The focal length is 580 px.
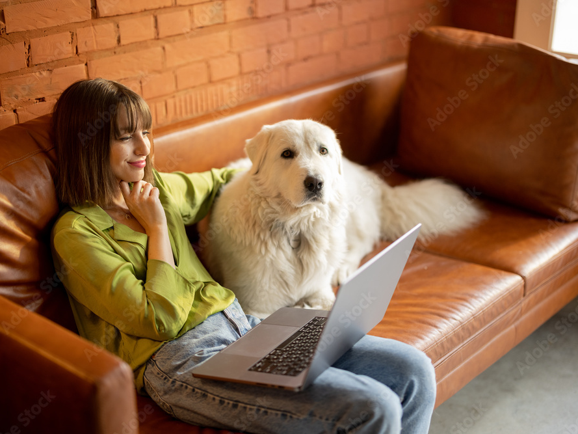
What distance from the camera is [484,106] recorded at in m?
2.58

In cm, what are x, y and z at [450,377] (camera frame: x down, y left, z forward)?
(52, -53, 190)

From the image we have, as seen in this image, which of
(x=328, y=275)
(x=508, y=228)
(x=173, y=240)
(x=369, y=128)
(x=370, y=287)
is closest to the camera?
(x=370, y=287)

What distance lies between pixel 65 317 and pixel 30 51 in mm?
938

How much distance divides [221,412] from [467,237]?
55.9 inches

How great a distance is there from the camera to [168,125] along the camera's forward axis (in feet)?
7.27

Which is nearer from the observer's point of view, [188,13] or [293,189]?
[293,189]

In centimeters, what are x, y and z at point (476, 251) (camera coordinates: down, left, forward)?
(14, -74, 229)

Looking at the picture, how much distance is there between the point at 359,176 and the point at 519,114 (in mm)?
739

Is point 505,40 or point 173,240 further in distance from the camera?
point 505,40

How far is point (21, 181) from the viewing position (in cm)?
147

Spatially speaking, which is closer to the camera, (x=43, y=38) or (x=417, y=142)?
(x=43, y=38)

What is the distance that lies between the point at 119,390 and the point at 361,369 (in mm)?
657

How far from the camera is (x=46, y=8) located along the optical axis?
1914 mm

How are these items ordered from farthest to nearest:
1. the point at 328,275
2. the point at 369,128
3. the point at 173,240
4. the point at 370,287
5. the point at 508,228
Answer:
the point at 369,128
the point at 508,228
the point at 328,275
the point at 173,240
the point at 370,287

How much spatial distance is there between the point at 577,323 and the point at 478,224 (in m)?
0.75

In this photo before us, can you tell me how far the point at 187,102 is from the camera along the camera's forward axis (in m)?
2.46

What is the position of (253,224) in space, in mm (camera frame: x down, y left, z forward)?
(23, 117, 1886)

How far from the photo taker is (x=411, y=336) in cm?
177

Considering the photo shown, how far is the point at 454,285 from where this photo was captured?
2.07 m

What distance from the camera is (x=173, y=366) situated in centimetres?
144

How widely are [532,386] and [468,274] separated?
59 centimetres

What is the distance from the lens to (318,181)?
1.74 metres
